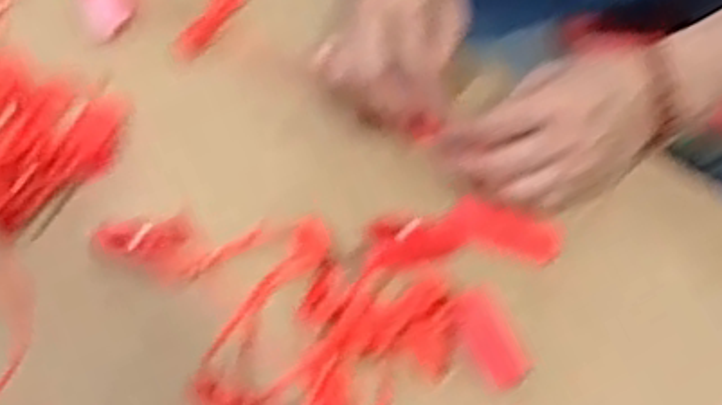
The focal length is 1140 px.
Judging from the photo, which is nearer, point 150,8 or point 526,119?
point 526,119

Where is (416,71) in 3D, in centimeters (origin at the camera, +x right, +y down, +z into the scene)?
(3.1, -7.2, 62.6)

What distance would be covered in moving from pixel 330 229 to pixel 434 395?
0.364 feet

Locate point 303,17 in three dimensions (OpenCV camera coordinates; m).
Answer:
(-0.036, -0.116, 0.711)

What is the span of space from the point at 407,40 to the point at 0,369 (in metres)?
0.271

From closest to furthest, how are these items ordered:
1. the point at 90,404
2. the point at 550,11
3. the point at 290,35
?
the point at 90,404 < the point at 290,35 < the point at 550,11

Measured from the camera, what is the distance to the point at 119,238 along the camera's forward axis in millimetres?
609

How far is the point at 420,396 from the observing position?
0.563m

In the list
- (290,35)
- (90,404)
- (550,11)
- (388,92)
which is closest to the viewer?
(90,404)

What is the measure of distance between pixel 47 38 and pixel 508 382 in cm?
35.2

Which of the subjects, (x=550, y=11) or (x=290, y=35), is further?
(x=550, y=11)

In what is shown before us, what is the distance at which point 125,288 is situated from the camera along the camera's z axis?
23.53 inches

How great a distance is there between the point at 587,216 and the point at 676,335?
0.078m

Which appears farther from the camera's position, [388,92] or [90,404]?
[388,92]

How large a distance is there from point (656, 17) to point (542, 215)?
1.034 feet

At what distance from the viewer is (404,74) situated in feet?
2.052

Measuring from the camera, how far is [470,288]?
58.3 centimetres

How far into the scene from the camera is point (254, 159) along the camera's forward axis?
2.163 feet

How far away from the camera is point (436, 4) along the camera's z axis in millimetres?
642

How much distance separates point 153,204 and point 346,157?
0.110 meters

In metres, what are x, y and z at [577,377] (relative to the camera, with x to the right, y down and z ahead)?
(0.108, 0.088, 0.569)

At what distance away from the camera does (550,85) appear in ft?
1.990

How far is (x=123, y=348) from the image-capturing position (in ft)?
1.905
